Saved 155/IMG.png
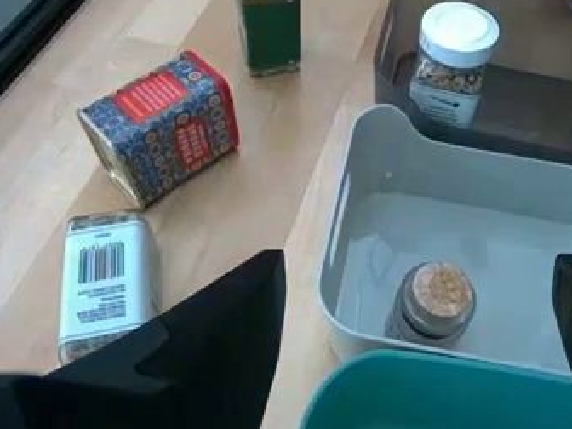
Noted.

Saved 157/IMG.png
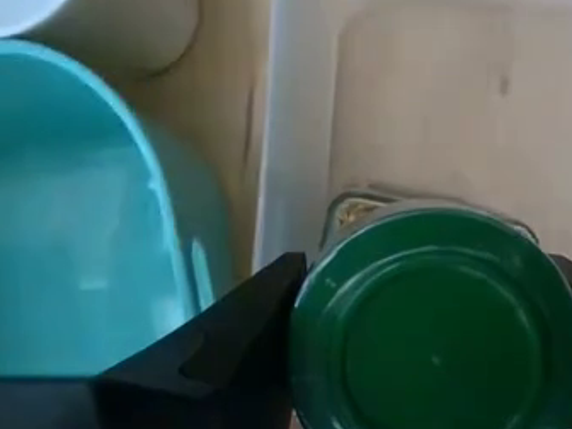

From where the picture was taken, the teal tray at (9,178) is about 211 mm away.
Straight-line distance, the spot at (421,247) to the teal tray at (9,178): 181 mm.
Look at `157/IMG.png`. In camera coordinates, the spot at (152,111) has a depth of 201 mm.
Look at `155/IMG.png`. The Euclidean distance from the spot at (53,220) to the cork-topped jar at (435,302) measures 248 mm.
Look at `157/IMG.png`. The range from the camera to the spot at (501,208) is 178 mm.
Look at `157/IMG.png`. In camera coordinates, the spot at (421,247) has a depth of 75 mm.
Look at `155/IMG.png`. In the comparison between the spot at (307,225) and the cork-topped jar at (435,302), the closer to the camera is the cork-topped jar at (435,302).
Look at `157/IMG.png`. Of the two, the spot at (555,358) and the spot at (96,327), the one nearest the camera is the spot at (555,358).
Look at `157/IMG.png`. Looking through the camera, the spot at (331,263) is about 79 mm away.
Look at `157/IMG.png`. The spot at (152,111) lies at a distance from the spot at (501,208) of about 126 mm.
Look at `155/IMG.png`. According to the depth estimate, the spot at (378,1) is 486 mm from the camera.
